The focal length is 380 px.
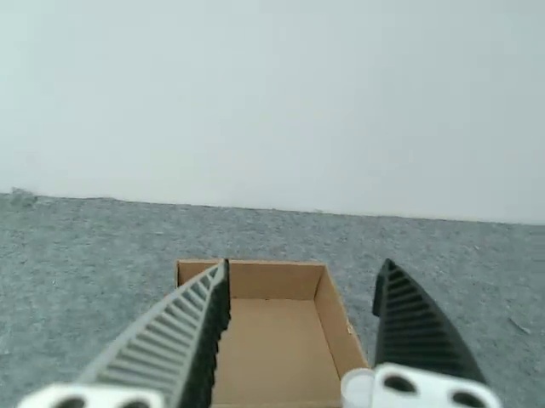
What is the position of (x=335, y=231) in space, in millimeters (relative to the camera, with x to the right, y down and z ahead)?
(91, 34, 537)

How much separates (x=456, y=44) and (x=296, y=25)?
201 mm

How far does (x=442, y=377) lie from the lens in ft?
0.231

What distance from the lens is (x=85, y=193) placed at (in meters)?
0.546

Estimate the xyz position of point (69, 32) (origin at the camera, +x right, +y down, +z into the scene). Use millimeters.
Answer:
(-217, -188, 415)

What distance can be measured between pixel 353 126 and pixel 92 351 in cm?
40.5

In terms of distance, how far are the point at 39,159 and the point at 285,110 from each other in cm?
32.8

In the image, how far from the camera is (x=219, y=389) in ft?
1.009

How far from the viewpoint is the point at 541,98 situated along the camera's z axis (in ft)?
1.724

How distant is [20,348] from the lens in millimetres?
302

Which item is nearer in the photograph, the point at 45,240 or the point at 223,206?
the point at 45,240

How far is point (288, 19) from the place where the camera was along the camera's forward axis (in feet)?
1.417

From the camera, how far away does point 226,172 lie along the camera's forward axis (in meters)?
0.552

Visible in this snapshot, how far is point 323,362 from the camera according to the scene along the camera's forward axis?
0.347 m

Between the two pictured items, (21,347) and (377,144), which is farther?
(377,144)

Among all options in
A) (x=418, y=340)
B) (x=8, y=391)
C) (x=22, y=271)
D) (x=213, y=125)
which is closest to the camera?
(x=418, y=340)

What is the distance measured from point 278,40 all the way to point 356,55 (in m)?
0.098

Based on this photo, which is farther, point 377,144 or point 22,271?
point 377,144

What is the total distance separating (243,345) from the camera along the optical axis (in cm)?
34.5

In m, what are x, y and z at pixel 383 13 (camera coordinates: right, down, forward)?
(0.128, -0.221, 0.440)

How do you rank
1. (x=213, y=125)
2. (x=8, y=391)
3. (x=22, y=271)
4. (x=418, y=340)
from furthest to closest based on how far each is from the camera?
(x=213, y=125)
(x=22, y=271)
(x=8, y=391)
(x=418, y=340)

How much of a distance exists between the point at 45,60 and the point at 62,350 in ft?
1.037

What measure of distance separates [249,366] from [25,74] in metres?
0.402
